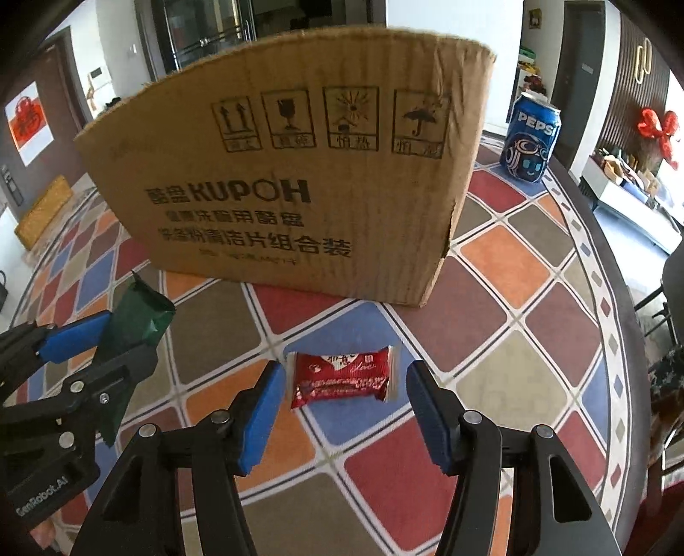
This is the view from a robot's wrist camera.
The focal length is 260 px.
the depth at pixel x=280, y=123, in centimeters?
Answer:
Approximately 7.5 cm
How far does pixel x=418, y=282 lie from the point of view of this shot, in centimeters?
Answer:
Approximately 14.0 cm
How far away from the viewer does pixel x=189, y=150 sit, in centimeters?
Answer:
Approximately 8.7 cm
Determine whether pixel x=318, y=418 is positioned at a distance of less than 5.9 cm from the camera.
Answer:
No
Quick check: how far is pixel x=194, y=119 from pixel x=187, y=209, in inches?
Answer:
Approximately 2.4 in
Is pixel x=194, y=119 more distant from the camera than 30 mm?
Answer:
Yes
